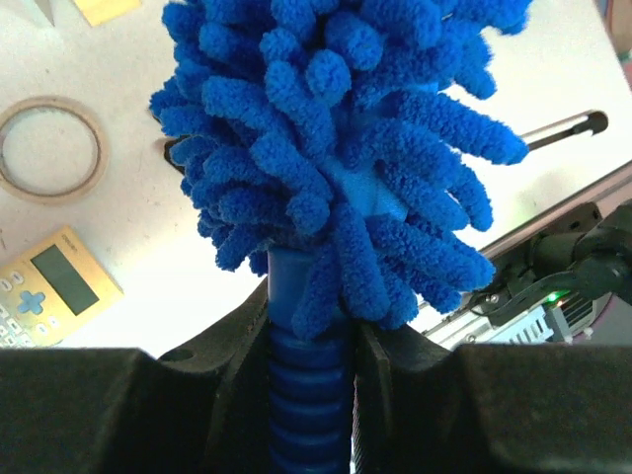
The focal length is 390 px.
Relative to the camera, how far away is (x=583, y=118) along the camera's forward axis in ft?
1.57

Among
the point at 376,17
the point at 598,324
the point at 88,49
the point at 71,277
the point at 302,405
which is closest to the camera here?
the point at 376,17

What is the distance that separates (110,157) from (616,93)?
0.61 metres

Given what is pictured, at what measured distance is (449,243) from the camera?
90 millimetres

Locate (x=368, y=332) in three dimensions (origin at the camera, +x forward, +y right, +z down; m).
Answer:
(0.091, 0.012, 0.022)

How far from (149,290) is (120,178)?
10.6cm

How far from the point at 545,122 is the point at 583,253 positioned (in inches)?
7.53

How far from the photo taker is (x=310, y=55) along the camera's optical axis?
81 millimetres

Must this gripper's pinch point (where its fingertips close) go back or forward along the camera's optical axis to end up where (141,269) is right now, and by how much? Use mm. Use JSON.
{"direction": "forward", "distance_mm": 202}

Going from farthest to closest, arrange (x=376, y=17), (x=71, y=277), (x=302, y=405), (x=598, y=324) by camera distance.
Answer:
1. (x=598, y=324)
2. (x=71, y=277)
3. (x=302, y=405)
4. (x=376, y=17)

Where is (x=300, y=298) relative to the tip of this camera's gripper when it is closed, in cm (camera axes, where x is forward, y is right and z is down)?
(-5.4, -0.2, -0.3)

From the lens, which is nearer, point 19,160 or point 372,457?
point 372,457

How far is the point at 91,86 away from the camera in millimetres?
348

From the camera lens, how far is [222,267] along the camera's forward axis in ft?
0.34

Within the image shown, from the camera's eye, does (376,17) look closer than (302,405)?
Yes

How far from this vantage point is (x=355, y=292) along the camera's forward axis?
8.7 centimetres

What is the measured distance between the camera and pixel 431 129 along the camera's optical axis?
0.08 meters

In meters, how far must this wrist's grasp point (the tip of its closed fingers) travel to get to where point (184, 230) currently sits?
0.25

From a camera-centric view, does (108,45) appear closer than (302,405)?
No

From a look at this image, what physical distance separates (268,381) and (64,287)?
0.30 metres

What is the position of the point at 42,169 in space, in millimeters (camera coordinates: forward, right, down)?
(335, -239, -59)

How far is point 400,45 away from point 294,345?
7.1 centimetres

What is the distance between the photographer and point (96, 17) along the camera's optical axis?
1.146 feet

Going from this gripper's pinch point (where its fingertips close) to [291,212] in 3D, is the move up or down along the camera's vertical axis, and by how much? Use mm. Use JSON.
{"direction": "up", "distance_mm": 23}

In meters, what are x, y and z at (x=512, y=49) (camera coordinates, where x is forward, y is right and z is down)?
(0.464, 0.237, -0.226)

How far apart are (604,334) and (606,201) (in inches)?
6.55

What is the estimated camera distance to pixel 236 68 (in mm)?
87
